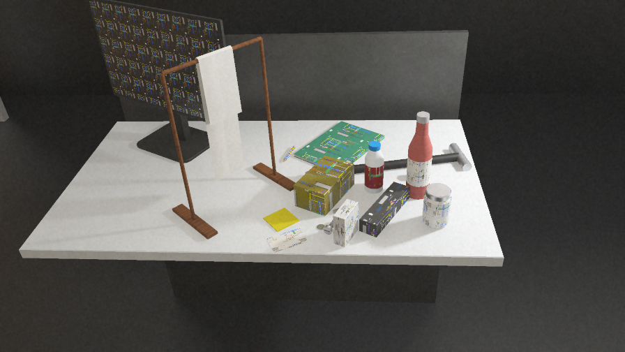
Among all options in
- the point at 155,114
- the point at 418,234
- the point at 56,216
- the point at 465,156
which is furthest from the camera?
the point at 155,114

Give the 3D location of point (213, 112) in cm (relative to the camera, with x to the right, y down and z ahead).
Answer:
(-22.9, -14.6, 122.8)

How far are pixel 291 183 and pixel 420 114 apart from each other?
1.293ft

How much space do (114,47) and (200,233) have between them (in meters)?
0.679

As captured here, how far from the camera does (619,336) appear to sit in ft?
6.973

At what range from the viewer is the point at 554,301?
2.287 m

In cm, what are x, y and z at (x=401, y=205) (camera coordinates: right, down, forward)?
(22.4, 7.5, 134.1)

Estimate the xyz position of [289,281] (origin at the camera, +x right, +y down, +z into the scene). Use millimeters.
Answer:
(-98, 457, 2299)

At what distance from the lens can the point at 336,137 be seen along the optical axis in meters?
1.630

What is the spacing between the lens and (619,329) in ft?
7.063

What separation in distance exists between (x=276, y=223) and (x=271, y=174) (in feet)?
0.668

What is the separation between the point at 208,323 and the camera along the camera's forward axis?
2277 millimetres

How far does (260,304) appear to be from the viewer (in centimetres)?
234.7

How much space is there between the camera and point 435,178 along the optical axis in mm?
1445

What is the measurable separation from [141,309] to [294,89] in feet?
4.154

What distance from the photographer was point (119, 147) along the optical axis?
165.7 cm

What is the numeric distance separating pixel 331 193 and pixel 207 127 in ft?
1.127

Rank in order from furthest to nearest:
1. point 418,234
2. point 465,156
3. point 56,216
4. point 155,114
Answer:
point 155,114 → point 465,156 → point 56,216 → point 418,234

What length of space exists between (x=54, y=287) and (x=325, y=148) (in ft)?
5.451

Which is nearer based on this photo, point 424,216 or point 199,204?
point 424,216

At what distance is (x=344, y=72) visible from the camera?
172.9 centimetres

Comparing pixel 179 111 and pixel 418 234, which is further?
pixel 179 111
